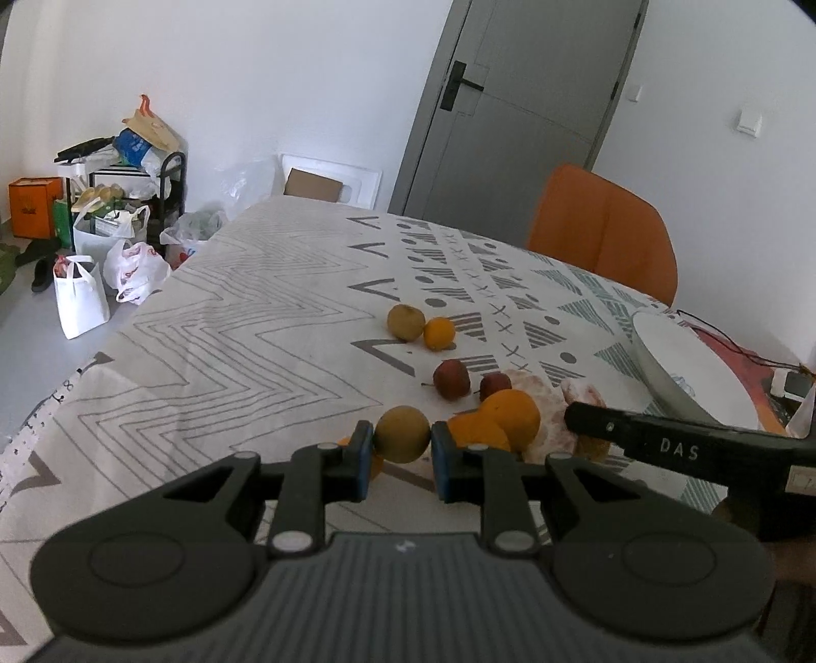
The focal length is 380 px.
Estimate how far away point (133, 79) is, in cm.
112.1
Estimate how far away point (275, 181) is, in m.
1.425
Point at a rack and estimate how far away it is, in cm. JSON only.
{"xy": [181, 181], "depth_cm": 145.5}
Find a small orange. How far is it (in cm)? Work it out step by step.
Position in the image: (440, 333)
Edge pixels: (439, 317), (439, 351)
Apparent size = 351 − 317 = 34 px
Actual size ≈ 2.5 cm
Distance from the camera = focal length × actual size ÷ apparent size = 380 × 2.5 ÷ 34 = 27.9 cm
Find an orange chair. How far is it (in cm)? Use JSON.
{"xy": [602, 240], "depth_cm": 82.4}
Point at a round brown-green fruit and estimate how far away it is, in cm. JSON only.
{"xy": [403, 434], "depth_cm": 14.4}
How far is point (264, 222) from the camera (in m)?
0.392
